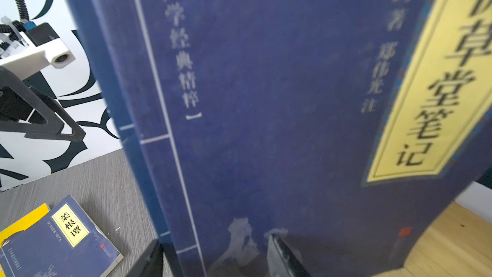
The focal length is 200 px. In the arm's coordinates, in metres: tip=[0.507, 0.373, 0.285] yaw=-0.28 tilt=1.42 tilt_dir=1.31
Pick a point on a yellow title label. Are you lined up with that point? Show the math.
Yellow title label: pixel (66, 219)
Going straight down, the gripper lands at: (215, 245)
Gap right in the picture ≈ -0.310 m
Gap up in the picture ≈ 0.176 m
Picture right, in the arm's axes = (cos(yaw), sin(yaw)) = (cos(-0.28), sin(-0.28)) = (0.961, -0.276)
Picture up, in the arm's axes = (-sin(yaw), cos(yaw)) = (0.276, 0.961)
Move = gap right × picture right + gap up × picture up = -0.310 × (0.961, -0.276) + 0.176 × (0.276, 0.961) = (-0.249, 0.255) m
Goal = tip + move = (0.507, 0.373) + (-0.249, 0.255) = (0.258, 0.628) m
Length of the move = √((-0.249)² + 0.255²) = 0.356 m
Lined up (within 0.02 m)? 0.356 ≥ 0.02, so no
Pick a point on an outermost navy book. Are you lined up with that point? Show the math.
Outermost navy book: pixel (60, 257)
Going straight down, the gripper lands at: (215, 245)
Gap right in the picture ≈ -0.288 m
Gap up in the picture ≈ 0.114 m (measured in the arm's xy plane; from this camera angle, the point appears below the landing spot)
Picture right, in the arm's axes = (cos(yaw), sin(yaw)) = (cos(-0.28), sin(-0.28)) = (0.961, -0.276)
Picture up, in the arm's axes = (-sin(yaw), cos(yaw)) = (0.276, 0.961)
Move = gap right × picture right + gap up × picture up = -0.288 × (0.961, -0.276) + 0.114 × (0.276, 0.961) = (-0.245, 0.189) m
Goal = tip + move = (0.507, 0.373) + (-0.245, 0.189) = (0.262, 0.562) m
Length of the move = √((-0.245)² + 0.189²) = 0.309 m
Lined up (within 0.02 m)? 0.309 ≥ 0.02, so no
